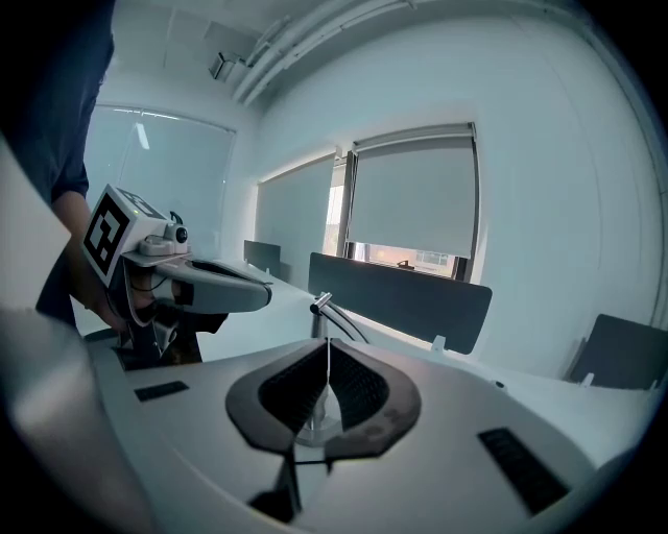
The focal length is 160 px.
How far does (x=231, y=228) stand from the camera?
1709 mm

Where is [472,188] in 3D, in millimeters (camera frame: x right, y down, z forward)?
(659, -362, 559)

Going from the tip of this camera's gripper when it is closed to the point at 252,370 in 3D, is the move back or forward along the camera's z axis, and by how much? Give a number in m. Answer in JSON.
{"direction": "back", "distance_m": 0.049}

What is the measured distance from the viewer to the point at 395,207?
2.672 ft

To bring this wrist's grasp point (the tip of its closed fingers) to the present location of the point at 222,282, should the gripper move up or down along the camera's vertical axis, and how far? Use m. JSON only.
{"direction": "up", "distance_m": 0.039}

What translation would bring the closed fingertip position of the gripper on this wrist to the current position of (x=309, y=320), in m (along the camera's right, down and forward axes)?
(-0.090, 0.178, 0.515)

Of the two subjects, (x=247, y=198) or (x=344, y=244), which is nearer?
(x=344, y=244)

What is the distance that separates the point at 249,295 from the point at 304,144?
54.02 inches

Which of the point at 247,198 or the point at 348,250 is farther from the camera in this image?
the point at 247,198

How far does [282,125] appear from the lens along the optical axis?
1.267 metres

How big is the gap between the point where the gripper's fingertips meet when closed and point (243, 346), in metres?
0.438

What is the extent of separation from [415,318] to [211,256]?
81.99 inches

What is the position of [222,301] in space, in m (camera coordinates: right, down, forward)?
(-0.091, 0.031, 0.113)

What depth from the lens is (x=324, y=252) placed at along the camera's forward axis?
110.0cm

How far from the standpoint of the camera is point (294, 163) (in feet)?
4.156

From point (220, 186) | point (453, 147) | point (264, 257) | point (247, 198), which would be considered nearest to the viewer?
point (453, 147)

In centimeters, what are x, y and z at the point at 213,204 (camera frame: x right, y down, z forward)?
(-138.9, -69.4, 150.8)

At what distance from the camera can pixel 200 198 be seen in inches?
54.80

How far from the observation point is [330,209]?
1.082 metres

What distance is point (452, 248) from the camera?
0.644 metres

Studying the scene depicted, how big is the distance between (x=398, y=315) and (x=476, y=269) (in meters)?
0.438

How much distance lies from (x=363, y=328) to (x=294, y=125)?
1.686 meters

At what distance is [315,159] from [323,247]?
2.428 feet

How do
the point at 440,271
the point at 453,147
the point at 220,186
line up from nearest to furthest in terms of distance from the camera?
1. the point at 453,147
2. the point at 440,271
3. the point at 220,186

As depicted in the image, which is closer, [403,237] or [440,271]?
[403,237]

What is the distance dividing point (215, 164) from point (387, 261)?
213.9 centimetres

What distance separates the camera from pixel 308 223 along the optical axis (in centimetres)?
117.8
